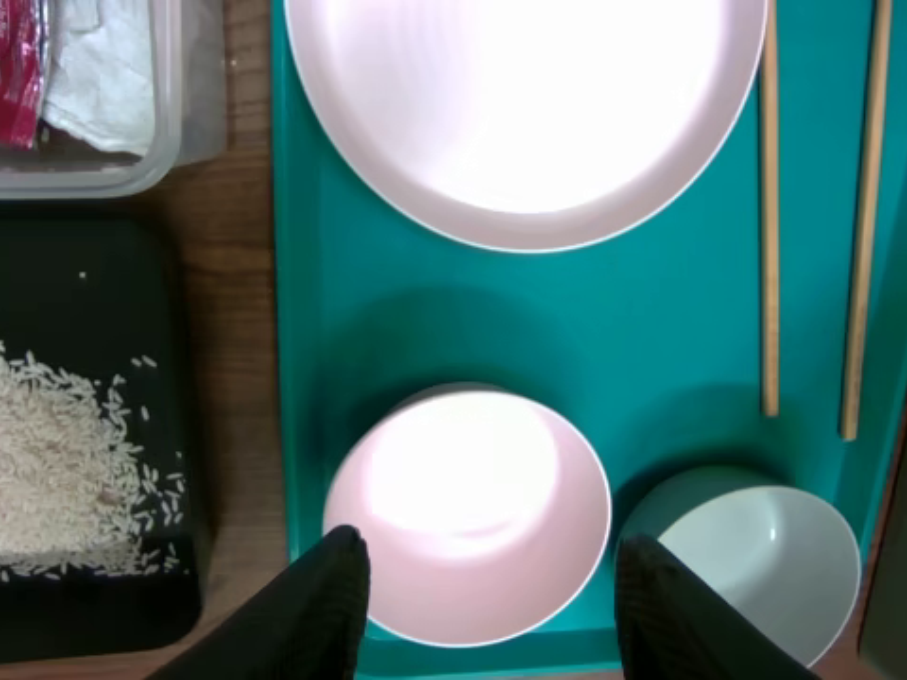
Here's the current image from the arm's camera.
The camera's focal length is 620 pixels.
Query: how far do I still have to push forward to be even with the white napkin located at (101, 72)
Result: 17.2 centimetres ahead.
Query: how far do I still have to push forward to be even with the wooden chopstick located at (877, 133)
Result: 22.5 centimetres ahead.
Query: Relative to the claw's center line in the wrist camera, how far up or down is the wooden chopstick located at (877, 133)?
Result: Roughly 3.5 centimetres up.
Query: left or right of the gripper, the white napkin located at (101, 72)?
Result: I'm going with left.
Query: Looking at the image, is the wooden chopstick located at (877, 133) situated on the gripper's left or right?
Result: right
